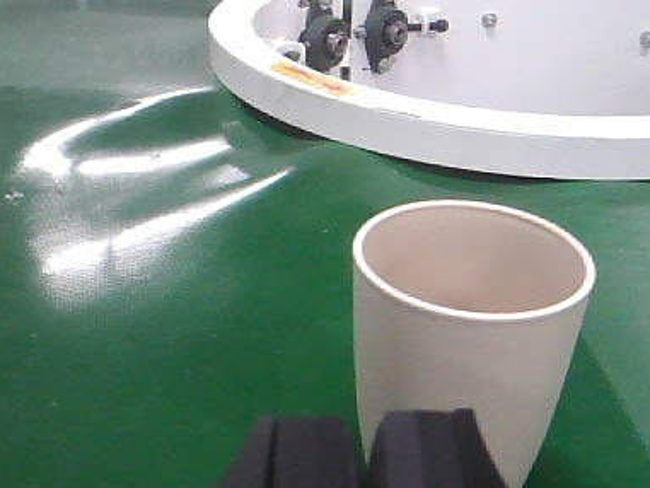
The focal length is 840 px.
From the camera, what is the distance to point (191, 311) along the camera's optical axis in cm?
41.9

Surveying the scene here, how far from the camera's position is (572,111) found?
3.584 ft

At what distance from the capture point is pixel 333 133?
1.994 ft

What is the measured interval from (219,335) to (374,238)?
13.8cm

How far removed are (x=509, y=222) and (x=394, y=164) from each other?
29.5cm

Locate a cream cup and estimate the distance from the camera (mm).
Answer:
(470, 331), 243 mm

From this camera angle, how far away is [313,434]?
11.0 centimetres

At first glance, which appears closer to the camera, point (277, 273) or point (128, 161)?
point (277, 273)

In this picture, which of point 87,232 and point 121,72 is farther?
point 121,72

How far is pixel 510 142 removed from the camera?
0.557 metres

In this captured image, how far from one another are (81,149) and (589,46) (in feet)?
2.323

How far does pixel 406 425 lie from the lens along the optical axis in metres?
0.109

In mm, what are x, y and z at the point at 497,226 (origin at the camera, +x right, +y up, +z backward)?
(63, 7, -303)

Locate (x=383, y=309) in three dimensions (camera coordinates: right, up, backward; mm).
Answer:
(18, -20, -256)

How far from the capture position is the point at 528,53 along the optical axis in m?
1.087

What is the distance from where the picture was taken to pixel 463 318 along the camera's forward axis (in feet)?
0.790

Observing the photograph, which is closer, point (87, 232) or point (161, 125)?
point (87, 232)

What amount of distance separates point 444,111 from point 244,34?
0.232m
